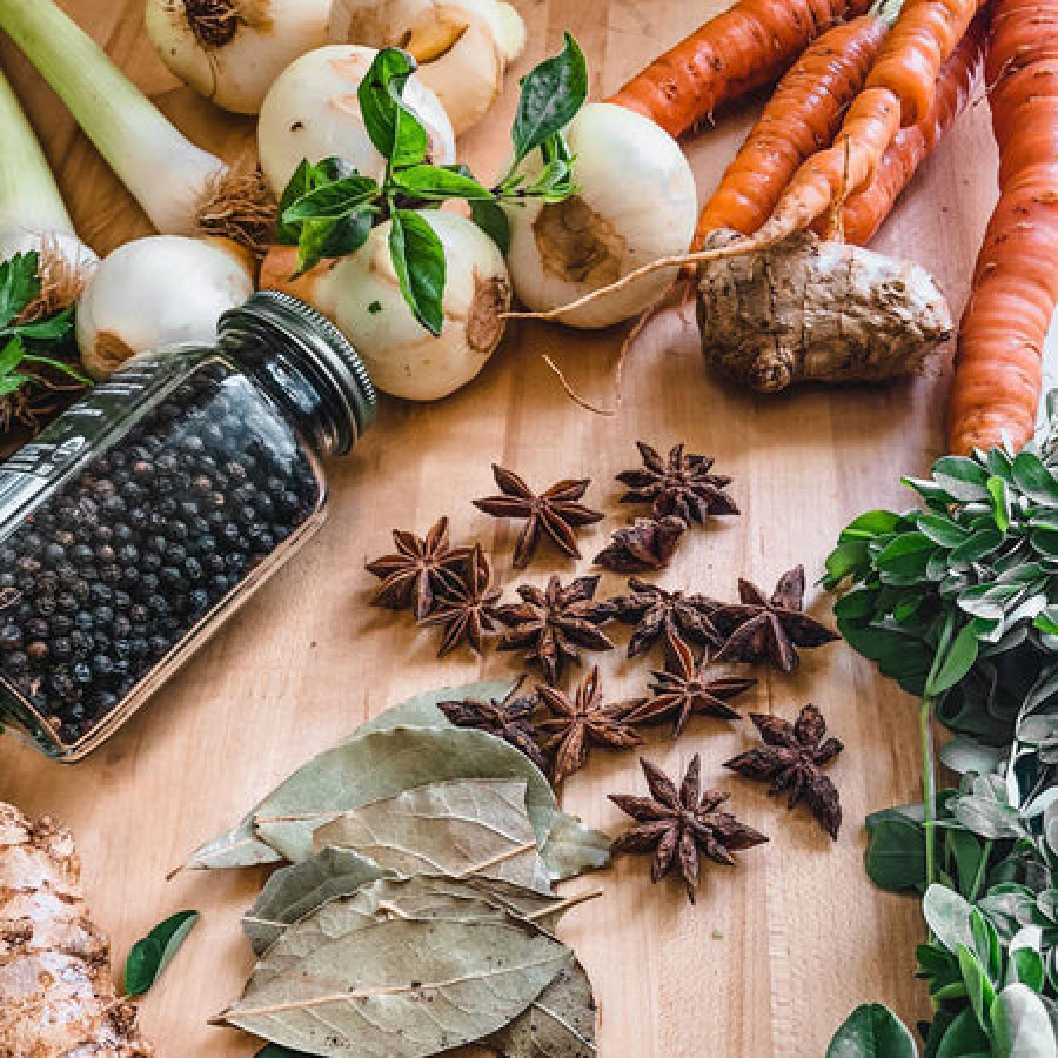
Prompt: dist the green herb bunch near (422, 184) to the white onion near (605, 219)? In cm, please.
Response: 5.8 centimetres.

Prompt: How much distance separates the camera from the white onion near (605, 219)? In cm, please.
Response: 53.4 centimetres.

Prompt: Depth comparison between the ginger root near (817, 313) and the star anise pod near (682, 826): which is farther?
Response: The ginger root.

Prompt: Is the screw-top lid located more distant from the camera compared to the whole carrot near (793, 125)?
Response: No.

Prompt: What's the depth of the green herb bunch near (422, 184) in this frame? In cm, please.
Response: 49.9 centimetres.

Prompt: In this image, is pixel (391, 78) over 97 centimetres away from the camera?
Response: No.

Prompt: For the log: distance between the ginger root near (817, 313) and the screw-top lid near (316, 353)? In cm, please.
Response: 13.2 centimetres.

